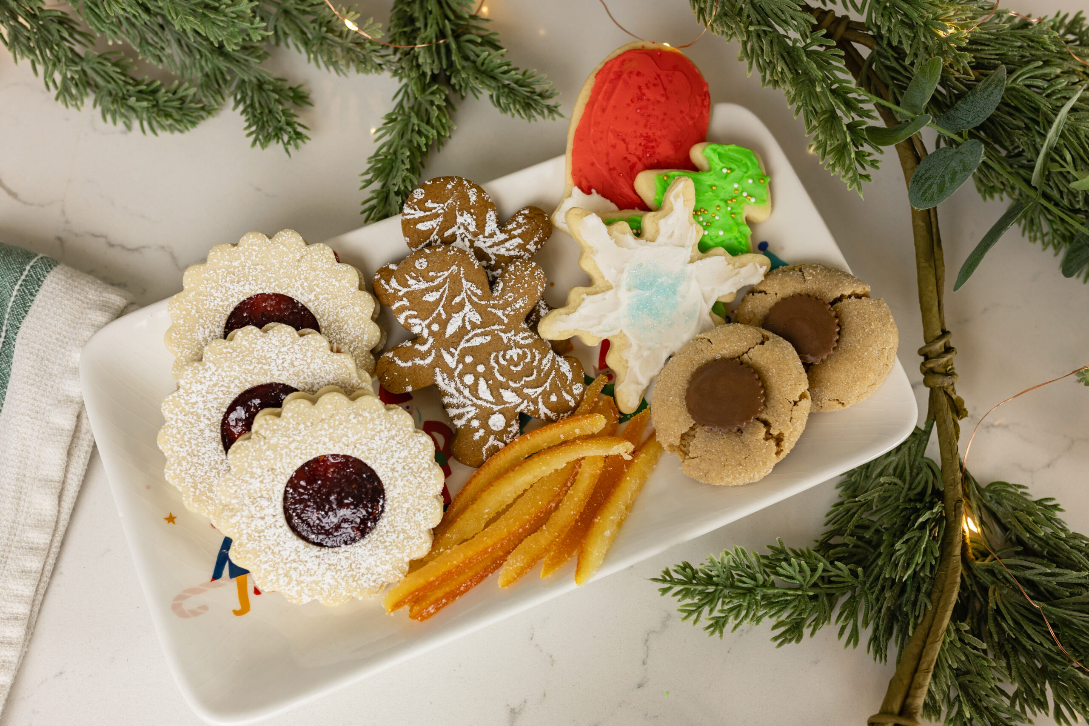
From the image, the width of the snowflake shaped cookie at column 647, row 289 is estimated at 3 in.
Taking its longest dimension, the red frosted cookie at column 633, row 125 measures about 3 in.
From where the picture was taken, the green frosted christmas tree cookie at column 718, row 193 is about 13 in away.
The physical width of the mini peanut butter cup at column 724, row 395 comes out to 1 in.
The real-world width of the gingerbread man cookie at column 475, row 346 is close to 3 in.
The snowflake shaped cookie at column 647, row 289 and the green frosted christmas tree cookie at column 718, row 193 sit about 2 in from each other.
